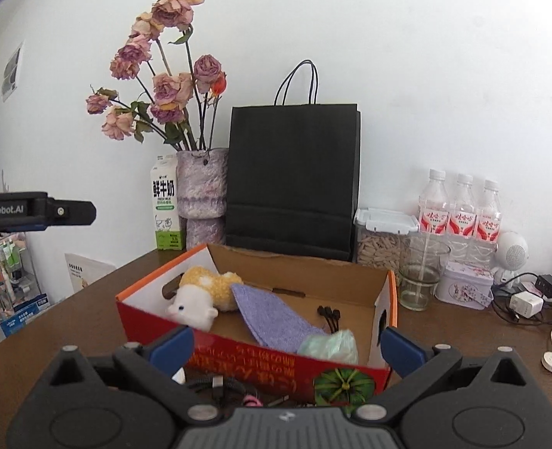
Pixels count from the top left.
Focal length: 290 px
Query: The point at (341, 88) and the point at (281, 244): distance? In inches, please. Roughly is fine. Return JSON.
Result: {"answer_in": 14}
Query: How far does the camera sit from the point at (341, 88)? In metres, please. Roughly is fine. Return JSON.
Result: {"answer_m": 0.55}
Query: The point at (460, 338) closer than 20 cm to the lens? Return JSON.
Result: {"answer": false}
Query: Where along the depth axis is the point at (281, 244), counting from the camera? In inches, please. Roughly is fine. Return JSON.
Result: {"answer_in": 22}
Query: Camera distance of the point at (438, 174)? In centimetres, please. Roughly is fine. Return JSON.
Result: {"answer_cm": 48}
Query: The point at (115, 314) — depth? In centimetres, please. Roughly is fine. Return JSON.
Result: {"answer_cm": 40}
